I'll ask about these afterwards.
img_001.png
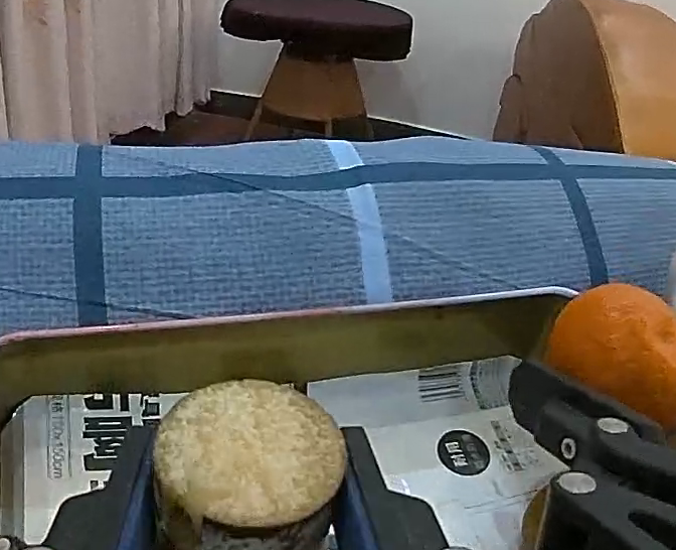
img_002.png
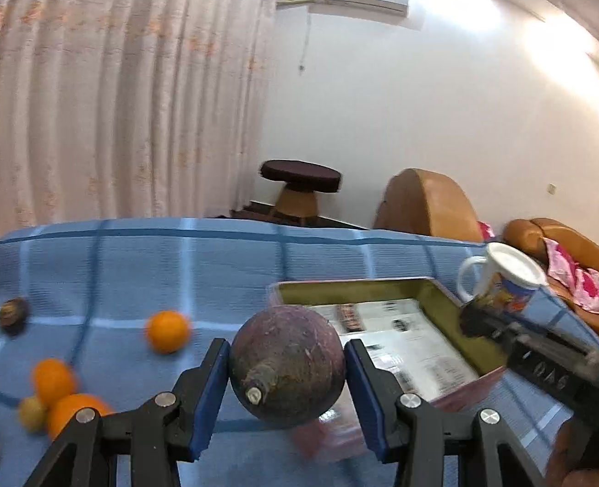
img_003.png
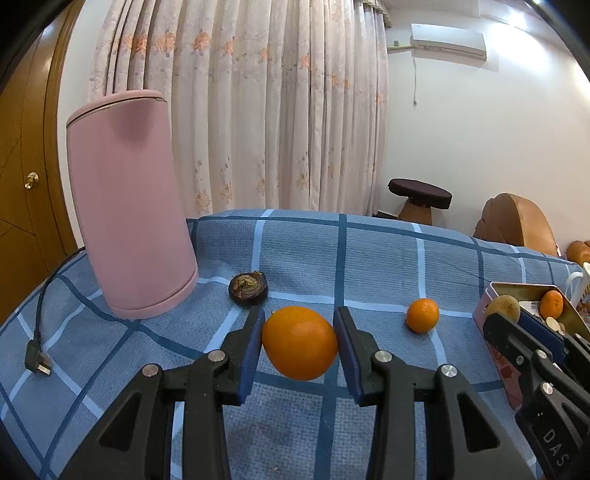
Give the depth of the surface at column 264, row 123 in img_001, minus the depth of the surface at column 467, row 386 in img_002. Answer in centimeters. 190.0
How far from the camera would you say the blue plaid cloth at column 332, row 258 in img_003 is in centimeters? 27.2
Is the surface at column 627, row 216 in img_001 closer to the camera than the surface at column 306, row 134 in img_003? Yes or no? yes
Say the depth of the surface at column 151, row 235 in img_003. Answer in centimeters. 18.8
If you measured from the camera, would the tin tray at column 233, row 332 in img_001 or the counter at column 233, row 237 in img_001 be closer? tin tray
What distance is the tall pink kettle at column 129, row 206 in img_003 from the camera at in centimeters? 16.1
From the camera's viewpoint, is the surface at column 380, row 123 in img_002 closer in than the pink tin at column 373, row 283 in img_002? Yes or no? no
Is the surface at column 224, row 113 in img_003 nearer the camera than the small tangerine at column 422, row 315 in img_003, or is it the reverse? small tangerine at column 422, row 315 in img_003
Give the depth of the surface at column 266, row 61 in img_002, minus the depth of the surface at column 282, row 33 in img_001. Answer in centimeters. 29.1
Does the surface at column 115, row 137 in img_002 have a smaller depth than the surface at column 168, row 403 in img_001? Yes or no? no
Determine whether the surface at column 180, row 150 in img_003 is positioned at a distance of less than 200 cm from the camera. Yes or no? yes
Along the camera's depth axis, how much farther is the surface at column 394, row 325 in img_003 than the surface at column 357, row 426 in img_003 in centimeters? 8.7
